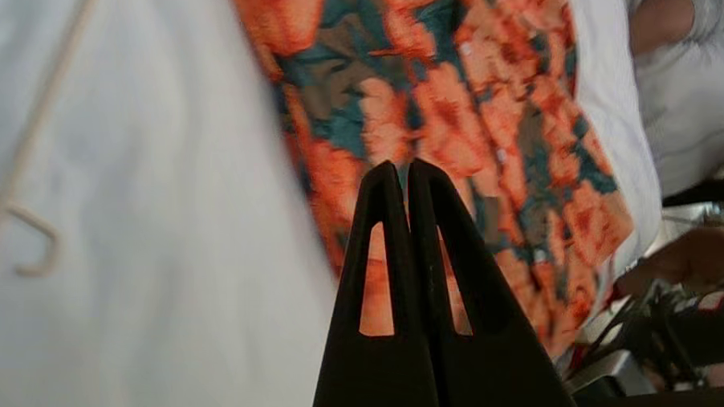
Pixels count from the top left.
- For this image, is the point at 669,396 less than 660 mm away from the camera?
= Yes
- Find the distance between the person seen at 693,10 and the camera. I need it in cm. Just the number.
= 133.0
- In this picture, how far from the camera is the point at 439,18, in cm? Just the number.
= 46.3
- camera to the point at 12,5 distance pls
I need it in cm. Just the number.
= 21.7
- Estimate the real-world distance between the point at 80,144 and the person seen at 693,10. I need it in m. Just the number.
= 1.553
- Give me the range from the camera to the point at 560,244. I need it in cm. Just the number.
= 56.1
